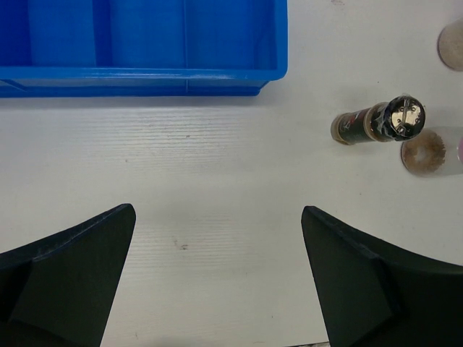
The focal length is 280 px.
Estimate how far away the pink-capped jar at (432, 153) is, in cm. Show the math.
Real size ~ 6.4 cm
Edge pixels: (432, 128), (432, 176)
Apparent size = 176 - 128 = 48 px
Depth = focal length * real size / apparent size = 280 * 6.4 / 48 = 37.3 cm
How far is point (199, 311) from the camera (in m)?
0.337
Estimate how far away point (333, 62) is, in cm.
35.0
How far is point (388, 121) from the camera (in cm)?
25.2
